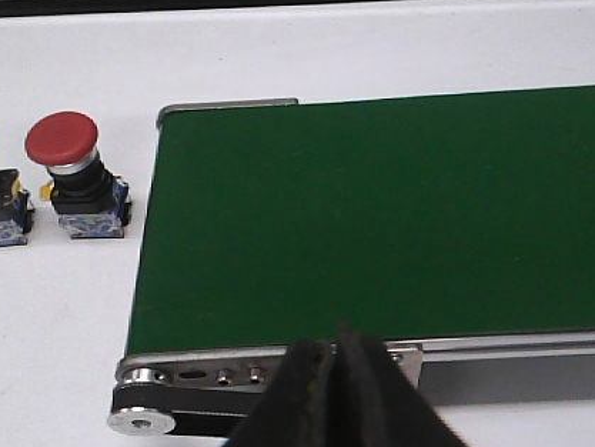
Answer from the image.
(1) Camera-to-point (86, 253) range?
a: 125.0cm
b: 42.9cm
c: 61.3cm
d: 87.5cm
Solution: b
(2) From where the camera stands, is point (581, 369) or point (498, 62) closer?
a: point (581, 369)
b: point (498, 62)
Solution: a
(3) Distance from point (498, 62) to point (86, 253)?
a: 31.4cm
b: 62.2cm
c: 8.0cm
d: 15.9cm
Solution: a
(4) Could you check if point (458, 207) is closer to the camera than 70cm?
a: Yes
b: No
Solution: a
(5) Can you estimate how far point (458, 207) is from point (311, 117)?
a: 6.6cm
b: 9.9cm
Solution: b
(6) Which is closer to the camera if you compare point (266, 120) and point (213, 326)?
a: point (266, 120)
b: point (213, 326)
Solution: b
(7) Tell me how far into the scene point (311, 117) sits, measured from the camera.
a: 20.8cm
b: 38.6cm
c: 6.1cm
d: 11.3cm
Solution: b
